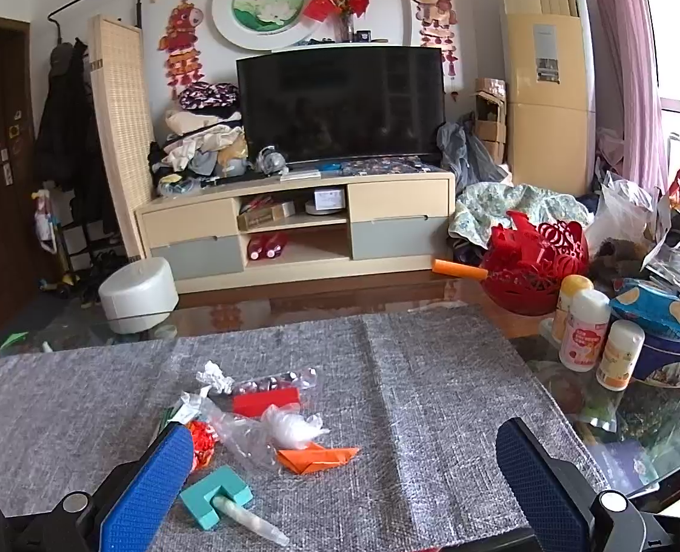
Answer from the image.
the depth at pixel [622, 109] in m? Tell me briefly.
Pixel [622, 109] sits about 1.38 m away.
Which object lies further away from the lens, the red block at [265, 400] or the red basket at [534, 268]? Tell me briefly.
The red basket, I'd say.
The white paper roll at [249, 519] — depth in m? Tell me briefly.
About 0.27 m.
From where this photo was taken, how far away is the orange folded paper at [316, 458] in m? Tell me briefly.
The orange folded paper at [316, 458] sits about 0.32 m away.
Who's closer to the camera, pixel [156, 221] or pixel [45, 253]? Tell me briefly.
Should be pixel [156, 221].
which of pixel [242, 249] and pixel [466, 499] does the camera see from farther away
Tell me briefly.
Pixel [242, 249], I'd say.
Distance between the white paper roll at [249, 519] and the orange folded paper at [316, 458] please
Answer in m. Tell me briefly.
Best guess: 0.09 m.
